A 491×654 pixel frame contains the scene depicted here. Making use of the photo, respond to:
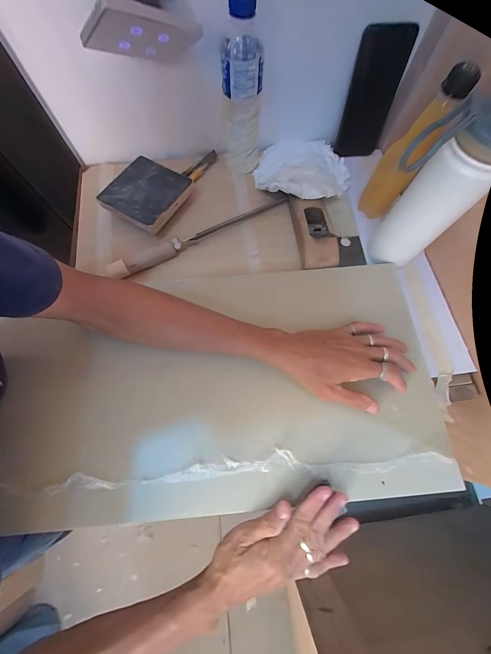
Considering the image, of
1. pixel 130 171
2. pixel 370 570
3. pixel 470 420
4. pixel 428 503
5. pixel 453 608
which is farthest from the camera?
pixel 428 503

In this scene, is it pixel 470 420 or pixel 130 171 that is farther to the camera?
pixel 130 171

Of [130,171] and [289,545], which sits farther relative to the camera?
[130,171]

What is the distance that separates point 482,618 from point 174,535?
1.063m

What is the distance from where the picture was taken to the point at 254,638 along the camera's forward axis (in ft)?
3.353

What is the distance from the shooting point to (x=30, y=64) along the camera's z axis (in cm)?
33.6

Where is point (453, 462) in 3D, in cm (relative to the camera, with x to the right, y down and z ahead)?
(24.5, 16.0, 29.5)

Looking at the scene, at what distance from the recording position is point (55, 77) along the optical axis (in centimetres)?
34.5

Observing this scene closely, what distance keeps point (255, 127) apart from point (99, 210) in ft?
1.001

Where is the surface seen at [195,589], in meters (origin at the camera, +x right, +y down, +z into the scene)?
(-0.054, 0.280, 0.267)

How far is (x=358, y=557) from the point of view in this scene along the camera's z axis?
31.50 inches

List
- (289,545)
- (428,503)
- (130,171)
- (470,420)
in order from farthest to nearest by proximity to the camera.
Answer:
(428,503)
(130,171)
(470,420)
(289,545)

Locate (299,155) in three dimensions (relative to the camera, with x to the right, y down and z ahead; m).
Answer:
(0.105, -0.337, 0.489)

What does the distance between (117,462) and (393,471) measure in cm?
33.3

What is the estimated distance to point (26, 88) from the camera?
0.355m

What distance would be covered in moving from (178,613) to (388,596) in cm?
66.8

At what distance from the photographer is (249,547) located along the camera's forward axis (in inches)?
10.38

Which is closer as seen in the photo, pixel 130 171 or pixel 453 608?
pixel 130 171

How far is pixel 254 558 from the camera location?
10.10 inches

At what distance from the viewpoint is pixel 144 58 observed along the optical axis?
0.346 m

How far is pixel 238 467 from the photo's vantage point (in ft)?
0.975

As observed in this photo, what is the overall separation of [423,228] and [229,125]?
0.361 metres

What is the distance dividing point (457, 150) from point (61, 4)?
443 mm
